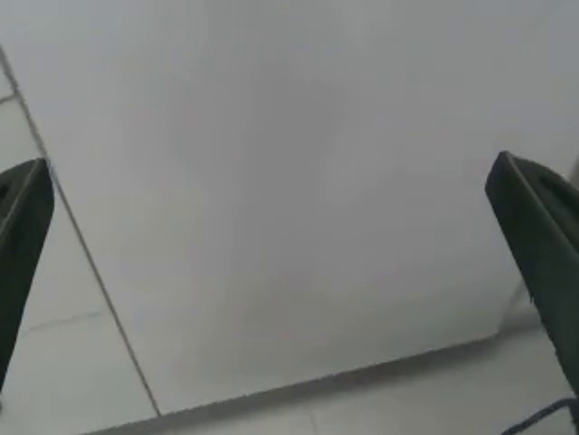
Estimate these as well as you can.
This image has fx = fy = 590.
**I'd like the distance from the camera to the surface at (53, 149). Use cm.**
Around 33.3 cm.

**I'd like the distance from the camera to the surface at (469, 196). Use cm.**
Around 49.5 cm.

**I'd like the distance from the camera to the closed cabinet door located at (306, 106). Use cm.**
Around 36.6 cm.

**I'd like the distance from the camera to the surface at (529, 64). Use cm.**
Around 40.0 cm.

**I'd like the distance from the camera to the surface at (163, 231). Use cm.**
Around 41.4 cm.

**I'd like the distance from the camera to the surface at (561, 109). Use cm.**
Around 44.8 cm.

